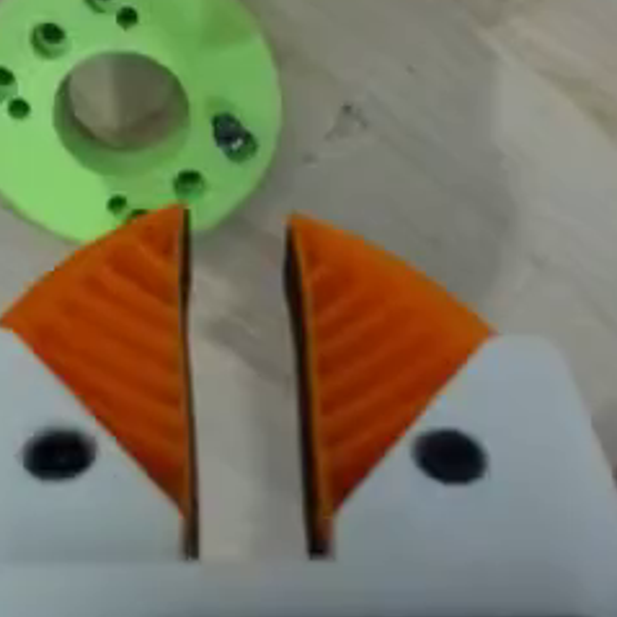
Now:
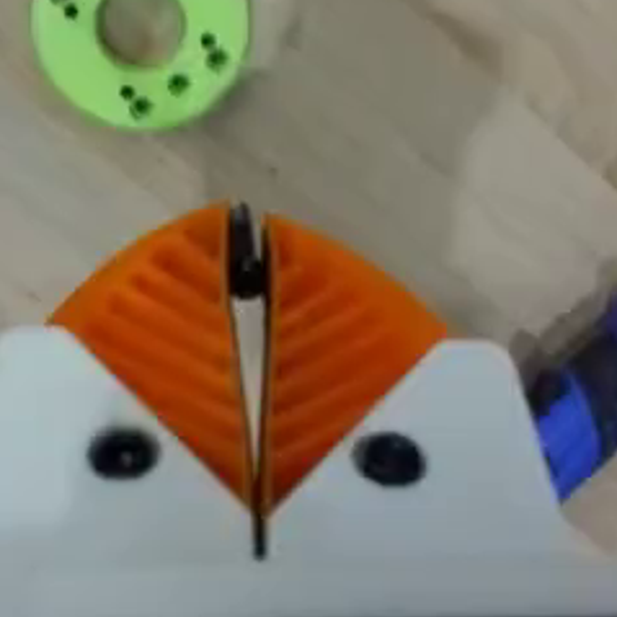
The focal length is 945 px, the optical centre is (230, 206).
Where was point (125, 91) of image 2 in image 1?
[113, 202]
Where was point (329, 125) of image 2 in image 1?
[402, 221]
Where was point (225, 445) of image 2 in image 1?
on the gripper
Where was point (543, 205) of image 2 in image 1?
out of view
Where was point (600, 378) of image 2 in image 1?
out of view
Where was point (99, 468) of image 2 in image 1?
on the gripper
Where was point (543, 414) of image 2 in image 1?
out of view
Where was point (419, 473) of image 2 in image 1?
on the gripper
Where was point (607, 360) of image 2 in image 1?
out of view
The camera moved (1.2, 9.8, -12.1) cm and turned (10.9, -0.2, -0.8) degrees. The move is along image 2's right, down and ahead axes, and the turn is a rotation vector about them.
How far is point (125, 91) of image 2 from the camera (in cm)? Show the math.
In image 1: (113, 202)
Lens distortion: small
Without the rotation = (113, 202) rotated by (-10.9, 0.2, 0.8) degrees = (113, 382)
Disparity in y = 382 - 91 = 291 px
Pixels from centre = 382 - 206 = 176 px
Depth = (focal length * move down - pixels from centre * move ahead) / disparity = (945 * 9.8 - 176 * (-12.1)) / 291 = (9261 - (-2129.6)) / 291 = 11390.6 / 291 = 39.1 cm
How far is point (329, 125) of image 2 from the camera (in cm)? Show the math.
In image 1: (402, 221)
Lens distortion: small
Without the rotation = (402, 221) rotated by (-10.9, 0.2, 0.8) degrees = (408, 406)
Disparity in y = 406 - 125 = 281 px
Pixels from centre = 406 - 206 = 200 px
Depth = (focal length * move down - pixels from centre * move ahead) / disparity = (945 * 9.8 - 200 * (-12.1)) / 281 = (9261 - (-2420)) / 281 = 11681 / 281 = 41.6 cm
